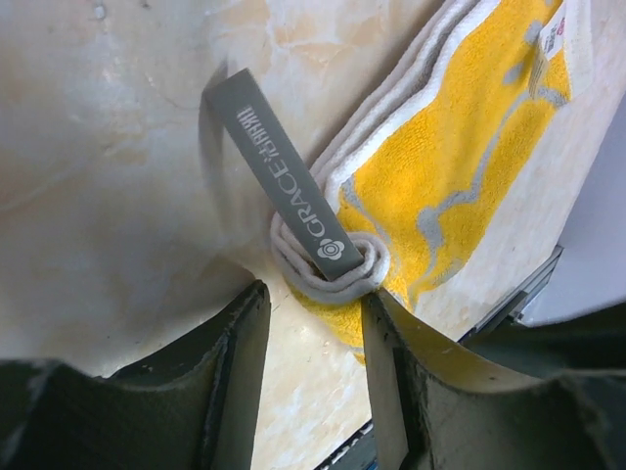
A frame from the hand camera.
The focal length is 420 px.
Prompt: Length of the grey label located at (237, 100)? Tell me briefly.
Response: Maybe 0.065 m.

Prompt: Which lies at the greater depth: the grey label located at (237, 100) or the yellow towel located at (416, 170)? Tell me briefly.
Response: The yellow towel is deeper.

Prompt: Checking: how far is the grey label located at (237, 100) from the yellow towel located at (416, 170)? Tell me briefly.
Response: I get 0.093 m.

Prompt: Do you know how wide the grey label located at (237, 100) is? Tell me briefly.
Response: Probably around 0.013 m.

